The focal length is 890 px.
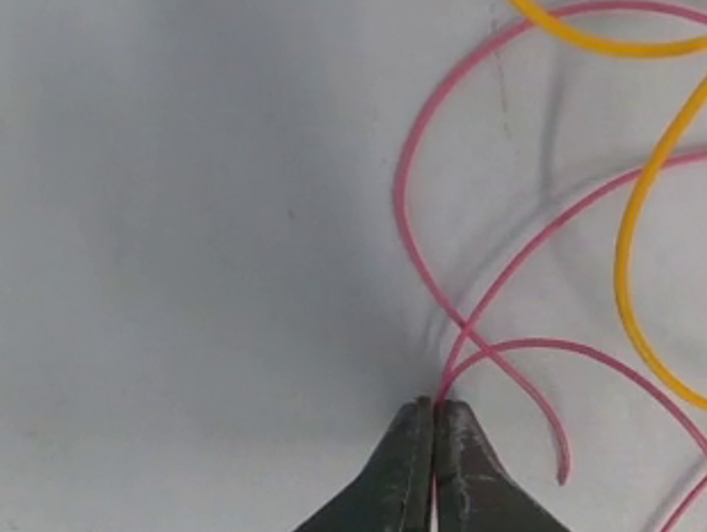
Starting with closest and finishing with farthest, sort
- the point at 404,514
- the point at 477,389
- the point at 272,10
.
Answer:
the point at 404,514
the point at 272,10
the point at 477,389

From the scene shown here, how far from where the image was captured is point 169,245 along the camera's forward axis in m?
0.142

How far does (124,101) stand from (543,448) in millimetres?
90

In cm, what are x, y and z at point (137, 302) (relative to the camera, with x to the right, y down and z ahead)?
(-3.4, 0.6, 14.6)

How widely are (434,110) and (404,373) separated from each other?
4.4 centimetres

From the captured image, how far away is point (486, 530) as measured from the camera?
0.291ft

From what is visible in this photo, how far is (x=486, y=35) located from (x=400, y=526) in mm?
75

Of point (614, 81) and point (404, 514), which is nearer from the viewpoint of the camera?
point (404, 514)

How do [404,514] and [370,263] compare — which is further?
[370,263]

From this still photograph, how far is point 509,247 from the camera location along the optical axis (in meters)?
0.143

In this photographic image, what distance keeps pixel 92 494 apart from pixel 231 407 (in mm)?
30

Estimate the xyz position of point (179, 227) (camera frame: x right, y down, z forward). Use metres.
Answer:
(-0.027, -0.006, 0.141)

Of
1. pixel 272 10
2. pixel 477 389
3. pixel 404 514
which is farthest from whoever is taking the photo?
pixel 477 389

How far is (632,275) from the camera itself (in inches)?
5.67

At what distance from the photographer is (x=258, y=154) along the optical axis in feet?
0.452

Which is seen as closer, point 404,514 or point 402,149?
point 404,514

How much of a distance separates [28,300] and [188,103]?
0.041 metres

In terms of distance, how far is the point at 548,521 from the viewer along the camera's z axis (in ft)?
0.300

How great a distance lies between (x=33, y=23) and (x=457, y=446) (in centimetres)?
8.4

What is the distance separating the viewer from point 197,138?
13.7 centimetres

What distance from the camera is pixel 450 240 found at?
0.142m

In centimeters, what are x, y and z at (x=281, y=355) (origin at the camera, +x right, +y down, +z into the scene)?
(-1.2, 1.5, 14.9)

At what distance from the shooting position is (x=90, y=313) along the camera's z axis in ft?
0.480
